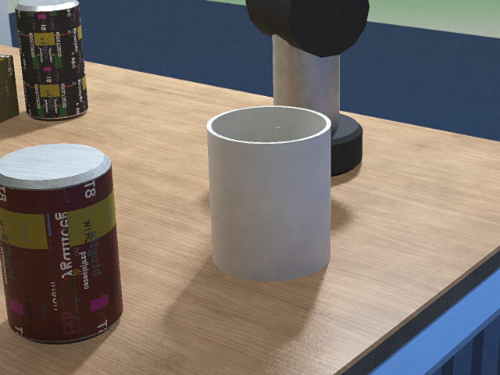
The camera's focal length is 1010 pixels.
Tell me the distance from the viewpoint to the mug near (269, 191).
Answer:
67.6 centimeters from the camera.
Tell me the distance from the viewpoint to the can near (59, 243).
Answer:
59.8 centimeters from the camera.
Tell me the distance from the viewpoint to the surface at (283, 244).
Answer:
69.1 centimeters from the camera.
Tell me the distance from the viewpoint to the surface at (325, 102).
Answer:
88.1 centimeters from the camera.
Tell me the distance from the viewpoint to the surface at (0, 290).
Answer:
69.9 centimeters from the camera.
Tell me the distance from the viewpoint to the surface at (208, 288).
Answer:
69.3 centimeters from the camera.
